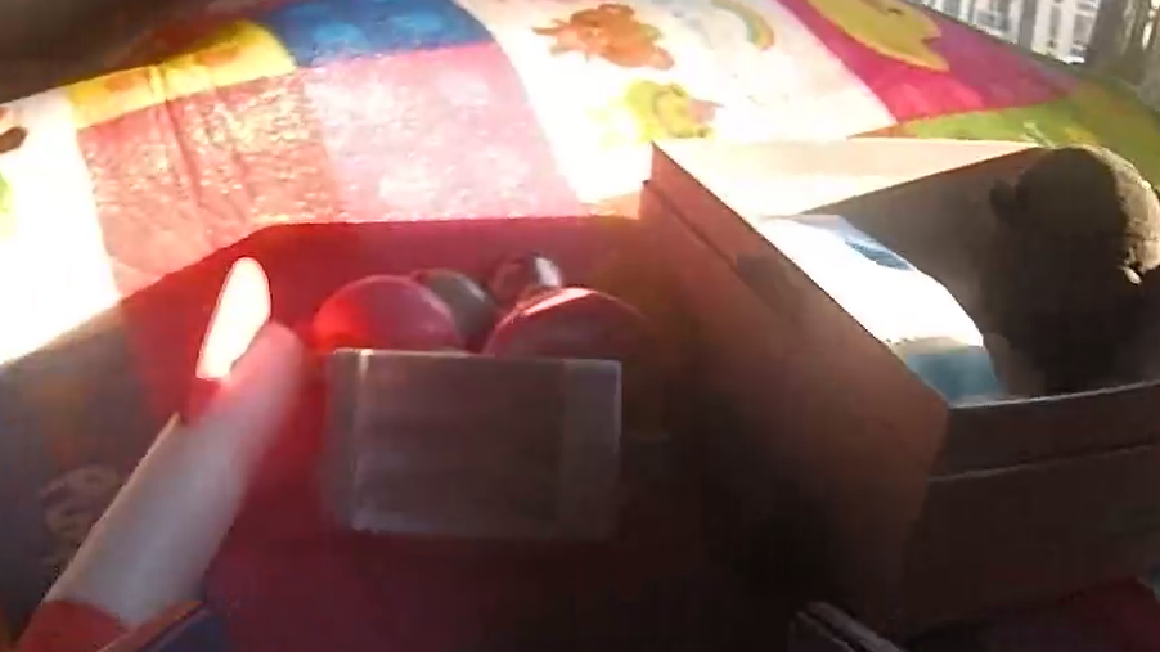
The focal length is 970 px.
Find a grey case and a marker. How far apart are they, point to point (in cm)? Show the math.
Grey case: at (470, 443), depth ≈ 24.7 cm
Marker: at (199, 484), depth ≈ 23.2 cm
Gap across the image ≈ 6.8 cm
Depth gap = 24.7 − 23.2 = 1.5 cm
Total distance = √(gap across the image² + depth gap²) = √(6.8² + 1.5²) = 7.0 cm
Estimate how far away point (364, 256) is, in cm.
37.9
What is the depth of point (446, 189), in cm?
39.6
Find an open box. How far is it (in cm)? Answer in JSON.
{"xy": [1124, 432], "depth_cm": 19.9}
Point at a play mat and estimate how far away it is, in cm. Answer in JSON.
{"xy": [444, 134], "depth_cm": 40.5}
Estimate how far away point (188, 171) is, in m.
0.371
